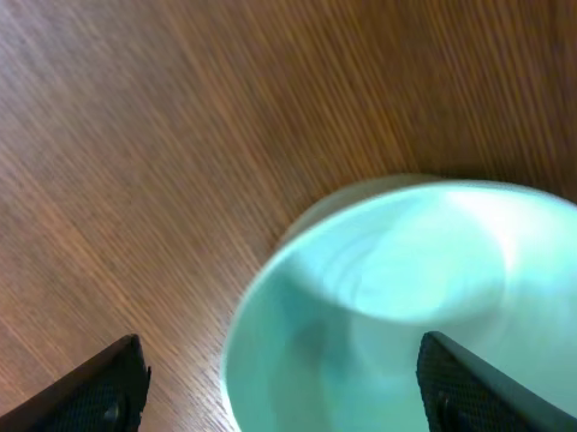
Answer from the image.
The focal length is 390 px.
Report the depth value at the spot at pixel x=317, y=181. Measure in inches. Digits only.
5.4

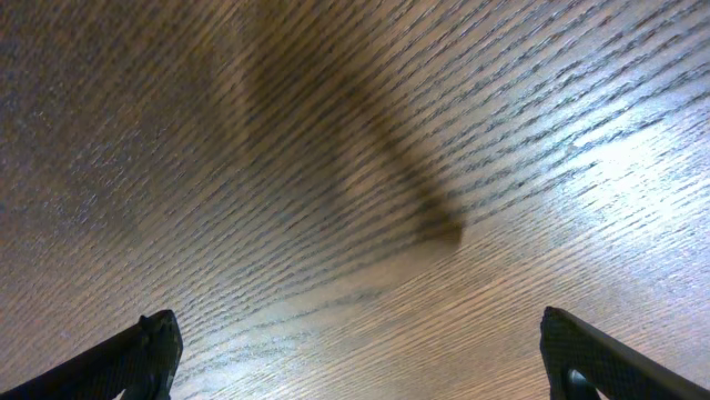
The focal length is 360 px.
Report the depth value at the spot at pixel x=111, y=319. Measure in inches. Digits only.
5.6

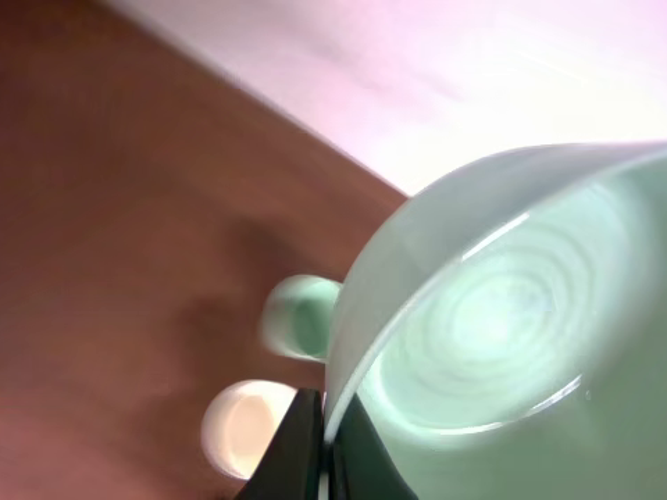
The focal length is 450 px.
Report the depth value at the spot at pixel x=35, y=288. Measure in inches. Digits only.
16.4

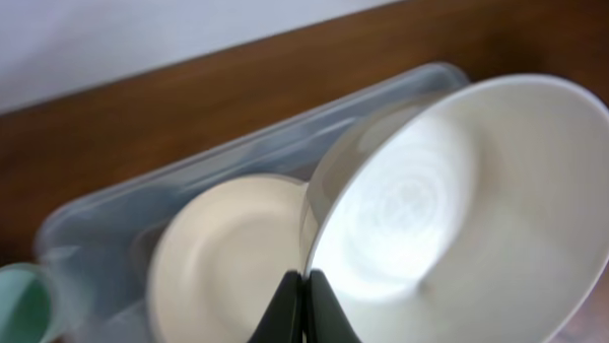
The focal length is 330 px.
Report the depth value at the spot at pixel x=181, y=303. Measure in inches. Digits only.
13.0

